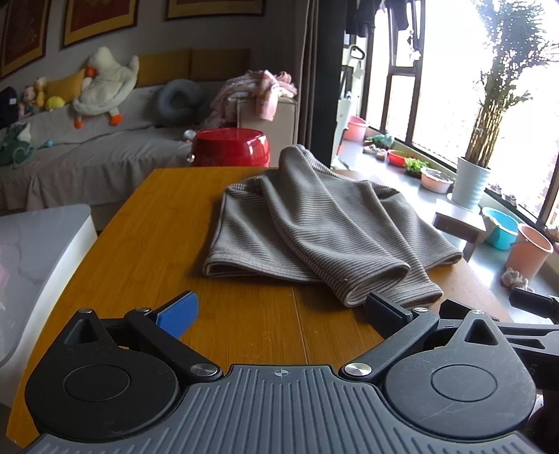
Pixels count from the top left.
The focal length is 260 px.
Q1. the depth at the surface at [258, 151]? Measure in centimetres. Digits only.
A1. 77.0

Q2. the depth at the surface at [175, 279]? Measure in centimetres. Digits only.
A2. 26.7

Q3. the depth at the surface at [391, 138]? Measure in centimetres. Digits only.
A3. 306.7

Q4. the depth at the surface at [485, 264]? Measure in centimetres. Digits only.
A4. 119.7

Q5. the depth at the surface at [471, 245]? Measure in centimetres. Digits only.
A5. 118.9

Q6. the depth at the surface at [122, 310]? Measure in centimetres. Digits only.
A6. 21.9

